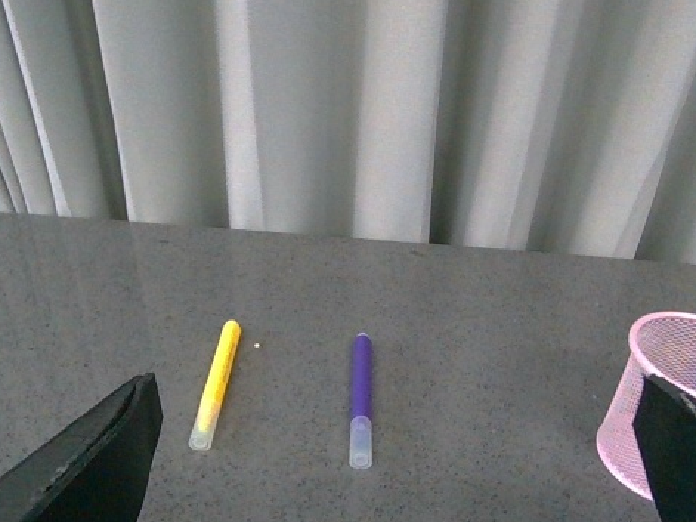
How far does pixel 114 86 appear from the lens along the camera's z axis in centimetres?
58.8

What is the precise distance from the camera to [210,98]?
2.118 feet

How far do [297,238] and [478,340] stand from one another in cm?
25.0

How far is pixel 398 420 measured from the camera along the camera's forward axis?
43.8cm

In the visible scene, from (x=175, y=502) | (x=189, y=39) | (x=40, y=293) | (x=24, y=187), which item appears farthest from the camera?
(x=24, y=187)

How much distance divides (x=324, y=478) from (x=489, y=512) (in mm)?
109

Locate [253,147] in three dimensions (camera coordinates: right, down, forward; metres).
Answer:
(-0.101, -0.121, 0.629)

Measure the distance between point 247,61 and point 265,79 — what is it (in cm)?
2.4

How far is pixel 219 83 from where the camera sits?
0.614 meters

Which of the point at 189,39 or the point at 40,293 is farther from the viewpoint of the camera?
the point at 189,39

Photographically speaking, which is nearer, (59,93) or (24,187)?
(59,93)

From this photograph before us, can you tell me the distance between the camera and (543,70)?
0.574 metres

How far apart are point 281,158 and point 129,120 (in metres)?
0.163

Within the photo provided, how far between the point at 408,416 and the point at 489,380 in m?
0.083

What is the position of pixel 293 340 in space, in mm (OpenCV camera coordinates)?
(-48, 70, 513)

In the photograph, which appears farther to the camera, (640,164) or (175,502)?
(640,164)

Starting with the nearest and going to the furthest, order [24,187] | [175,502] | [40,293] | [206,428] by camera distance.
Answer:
[175,502], [206,428], [40,293], [24,187]

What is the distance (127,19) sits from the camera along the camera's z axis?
0.559 metres

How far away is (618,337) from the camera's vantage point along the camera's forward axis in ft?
1.783

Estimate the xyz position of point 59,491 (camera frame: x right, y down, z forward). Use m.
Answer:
(-0.034, 0.028, 0.069)

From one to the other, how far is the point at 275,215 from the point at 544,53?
32.5cm

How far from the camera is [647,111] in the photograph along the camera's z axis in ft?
1.941

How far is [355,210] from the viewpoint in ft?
2.263
